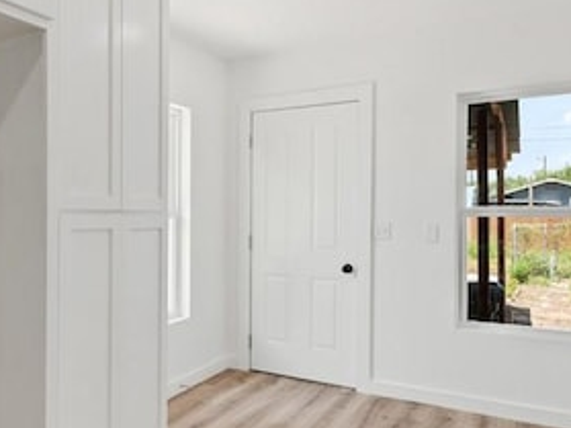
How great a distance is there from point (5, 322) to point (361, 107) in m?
2.88

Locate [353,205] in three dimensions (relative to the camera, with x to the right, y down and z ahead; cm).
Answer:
(43, -6, 402)

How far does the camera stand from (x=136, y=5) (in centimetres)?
228

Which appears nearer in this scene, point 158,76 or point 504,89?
point 158,76

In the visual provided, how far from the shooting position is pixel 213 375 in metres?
4.11

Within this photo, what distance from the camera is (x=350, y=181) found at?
159 inches

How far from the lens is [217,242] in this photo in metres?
4.23

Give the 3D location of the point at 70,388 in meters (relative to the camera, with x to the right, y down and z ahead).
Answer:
(-0.81, 0.65, 1.90)

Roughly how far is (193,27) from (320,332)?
92.7 inches

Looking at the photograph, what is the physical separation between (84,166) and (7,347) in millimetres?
730

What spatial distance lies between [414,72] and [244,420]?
2509mm

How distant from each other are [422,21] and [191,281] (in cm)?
231

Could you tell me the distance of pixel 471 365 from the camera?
3.74 m

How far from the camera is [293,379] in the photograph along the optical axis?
4160mm

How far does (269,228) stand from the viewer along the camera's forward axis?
14.1 ft

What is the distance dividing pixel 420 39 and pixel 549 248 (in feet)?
5.07

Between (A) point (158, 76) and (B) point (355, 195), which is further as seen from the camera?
(B) point (355, 195)

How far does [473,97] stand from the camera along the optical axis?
384cm

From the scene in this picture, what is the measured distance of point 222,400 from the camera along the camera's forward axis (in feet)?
11.8

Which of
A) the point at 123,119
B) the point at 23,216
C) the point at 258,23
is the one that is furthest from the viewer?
the point at 258,23

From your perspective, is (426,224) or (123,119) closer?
(123,119)

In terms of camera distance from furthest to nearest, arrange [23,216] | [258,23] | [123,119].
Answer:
[258,23]
[123,119]
[23,216]

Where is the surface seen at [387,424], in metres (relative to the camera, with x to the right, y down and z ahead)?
(0.56, 1.25, 3.40)
